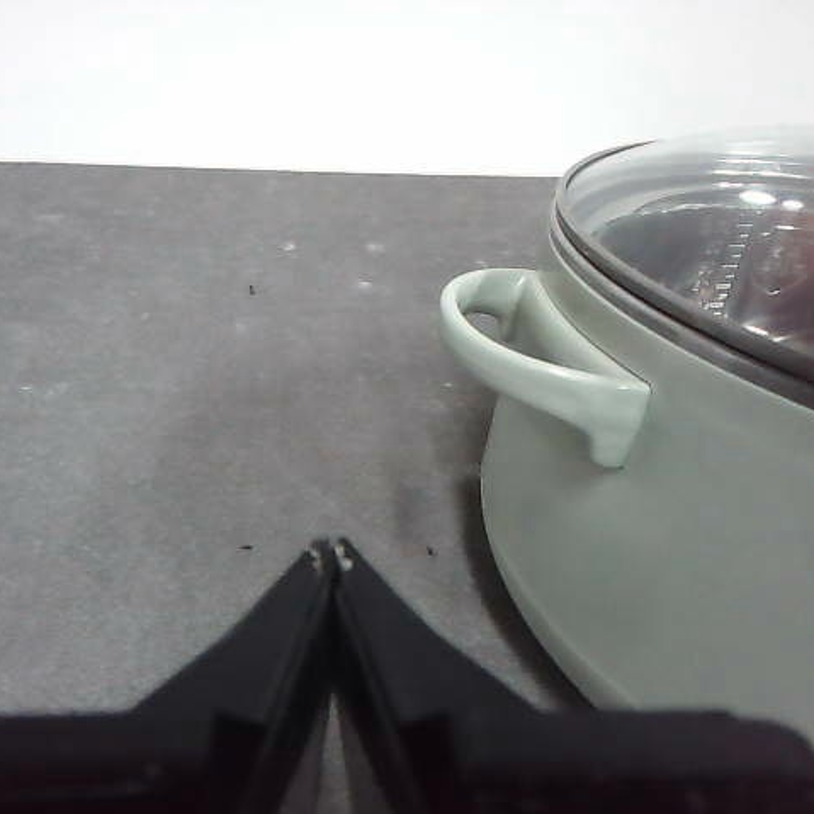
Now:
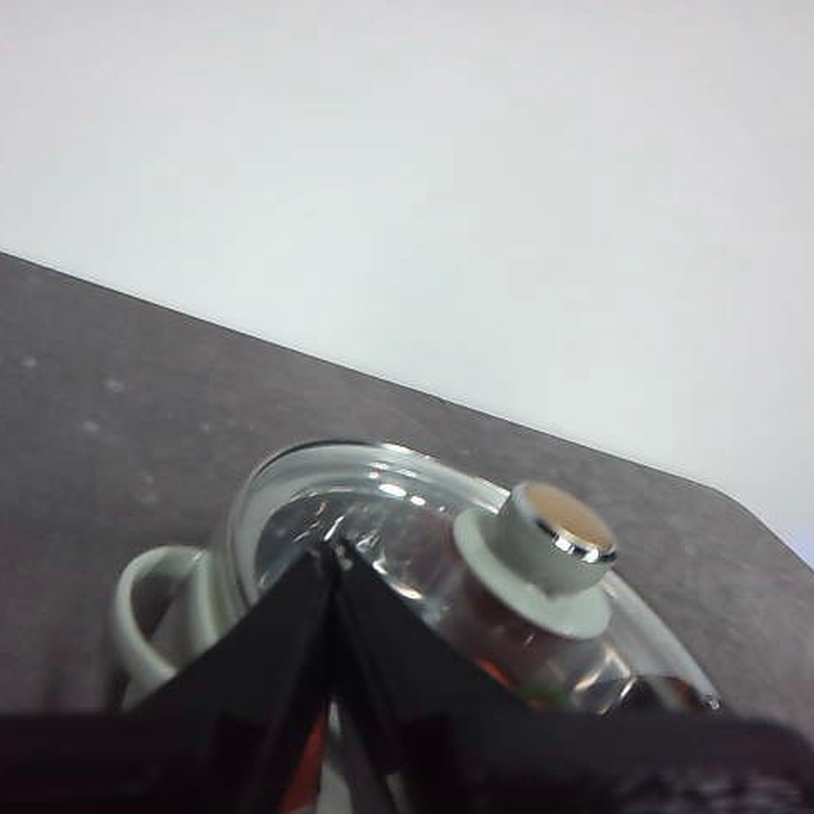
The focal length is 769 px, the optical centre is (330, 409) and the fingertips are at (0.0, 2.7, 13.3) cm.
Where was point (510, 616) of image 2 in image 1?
out of view
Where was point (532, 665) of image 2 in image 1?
out of view
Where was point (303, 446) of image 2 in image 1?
[615, 151]
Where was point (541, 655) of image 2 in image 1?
out of view
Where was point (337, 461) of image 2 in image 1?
[667, 171]
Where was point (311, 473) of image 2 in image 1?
[640, 187]
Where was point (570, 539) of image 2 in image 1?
out of view
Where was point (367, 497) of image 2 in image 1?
[728, 209]
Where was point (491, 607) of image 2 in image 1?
out of view
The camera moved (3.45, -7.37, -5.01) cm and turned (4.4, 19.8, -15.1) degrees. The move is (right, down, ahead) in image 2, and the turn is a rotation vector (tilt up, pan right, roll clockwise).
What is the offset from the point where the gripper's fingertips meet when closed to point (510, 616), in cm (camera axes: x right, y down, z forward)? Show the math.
Same point in image 1: out of view, so can't triangulate
Depth ≈ 28.6 cm
Right of the camera = (x - centre x) * depth / focal length = (510 - 330) * 28.6 / 769 = 6.7 cm
Down from the camera = (y - centre y) * depth / focal length = (616 - 409) * 28.6 / 769 = 7.7 cm
From the fingertips = (right, down, depth) - fingertips = (6.7, 7.7, 28.6) - (0.0, 2.7, 13.3) = (6.7, 5.0, 15.3) cm
If I closed now, would that point be between the fingertips? no
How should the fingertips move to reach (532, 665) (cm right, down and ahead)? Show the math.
Same point in image 1: out of view, so can't triangulate
Depth ≈ 29.9 cm
Right of the camera = (x - centre x) * depth / focal length = (532 - 330) * 29.9 / 769 = 7.9 cm
Down from the camera = (y - centre y) * depth / focal length = (665 - 409) * 29.9 / 769 = 10.0 cm
From the fingertips = (right, down, depth) - fingertips = (7.9, 10.0, 29.9) - (0.0, 2.7, 13.3) = (7.9, 7.3, 16.6) cm
If I closed now, would that point be between the fingertips? no
